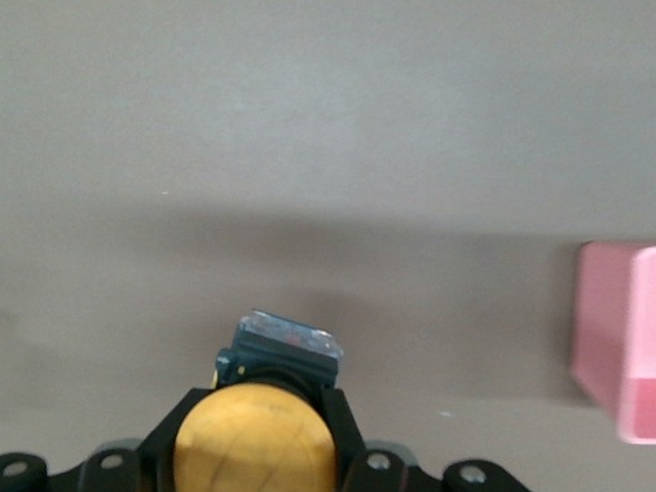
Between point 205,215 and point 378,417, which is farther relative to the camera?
point 378,417

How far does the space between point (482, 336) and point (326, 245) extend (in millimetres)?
120

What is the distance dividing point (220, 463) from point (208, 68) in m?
0.26

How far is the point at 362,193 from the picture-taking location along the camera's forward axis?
1.120 feet

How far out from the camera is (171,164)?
0.33 metres

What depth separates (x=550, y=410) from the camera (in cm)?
37.1

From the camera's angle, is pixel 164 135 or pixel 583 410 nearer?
pixel 164 135

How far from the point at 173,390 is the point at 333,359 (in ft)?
0.71

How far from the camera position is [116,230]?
0.34 meters

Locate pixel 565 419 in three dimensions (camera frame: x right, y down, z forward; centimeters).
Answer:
(16.2, 11.8, 37.3)

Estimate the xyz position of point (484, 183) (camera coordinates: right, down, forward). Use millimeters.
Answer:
(100, -40, 344)

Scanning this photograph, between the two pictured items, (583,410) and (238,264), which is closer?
(238,264)

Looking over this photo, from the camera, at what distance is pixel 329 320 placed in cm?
35.3

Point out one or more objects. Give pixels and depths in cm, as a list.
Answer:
- yellow button (256, 465): 12.3 cm

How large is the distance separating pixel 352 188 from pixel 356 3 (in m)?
0.11

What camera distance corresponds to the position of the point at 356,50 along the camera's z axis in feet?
1.07

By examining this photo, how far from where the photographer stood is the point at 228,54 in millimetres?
323

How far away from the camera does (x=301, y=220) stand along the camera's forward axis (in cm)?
34.2
